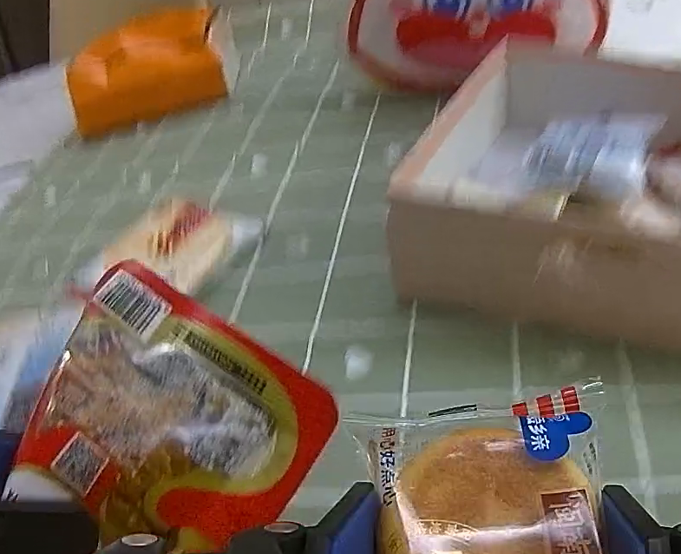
From the camera, how far is the cloth at x=340, y=210? Answer in a sentence.
=> From the look of it, the cloth at x=340, y=210 is 16.2 in from the camera.
depth check: the wrapped round pastry at x=492, y=544 vs the orange tissue box at x=149, y=71, which is farther
Answer in a sentence.
=> When the wrapped round pastry at x=492, y=544 and the orange tissue box at x=149, y=71 are compared by camera distance, the farther is the orange tissue box.
Give me the range from the camera to the surface at x=182, y=2. Answer in a sentence.
=> The camera depth at the surface at x=182, y=2 is 52.4 in.
Find the distance between the pale open box at x=566, y=271 and the camera. Answer in a sentence.
=> From the lens, the pale open box at x=566, y=271 is about 10.7 in away.
From the camera, how far is the surface at x=482, y=98? Answer in a sentence.
=> Measured from the camera, the surface at x=482, y=98 is 15.4 in away.
distance camera the surface at x=637, y=39
Answer in a sentence.
=> The surface at x=637, y=39 lies at roughly 21.8 in from the camera.
Can you tell how far the surface at x=671, y=35 is from the camera? Answer in a sentence.
=> From the viewpoint of this photo, the surface at x=671, y=35 is 21.7 in away.
How much is the distance from the pale open box at x=566, y=271 to the cloth at x=340, y=210? Answer in a sentence.
=> The estimated distance from the cloth at x=340, y=210 to the pale open box at x=566, y=271 is 6.9 in.
